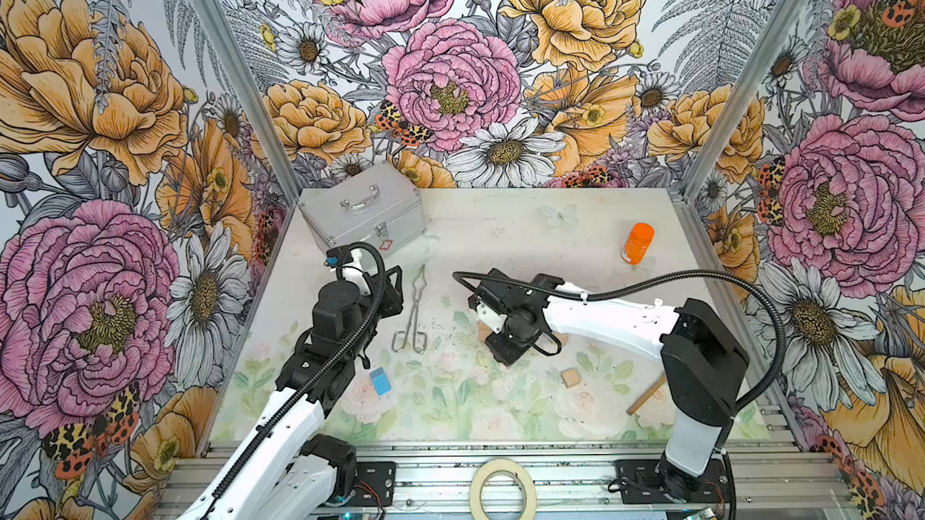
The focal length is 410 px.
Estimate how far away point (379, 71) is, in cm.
97.3
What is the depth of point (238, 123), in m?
0.98
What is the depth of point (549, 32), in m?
0.92
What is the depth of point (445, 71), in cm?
98.2
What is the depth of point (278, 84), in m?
0.99
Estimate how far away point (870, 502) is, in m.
0.72
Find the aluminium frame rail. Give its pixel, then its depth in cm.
(390, 478), 75.3 cm
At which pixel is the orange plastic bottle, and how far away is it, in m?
(642, 234), 1.015 m
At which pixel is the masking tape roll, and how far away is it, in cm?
(509, 464), 74.8 cm
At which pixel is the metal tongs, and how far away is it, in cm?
(419, 337), 93.2 cm
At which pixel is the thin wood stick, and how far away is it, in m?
(647, 393), 0.859 m
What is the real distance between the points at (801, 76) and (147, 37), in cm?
124.1
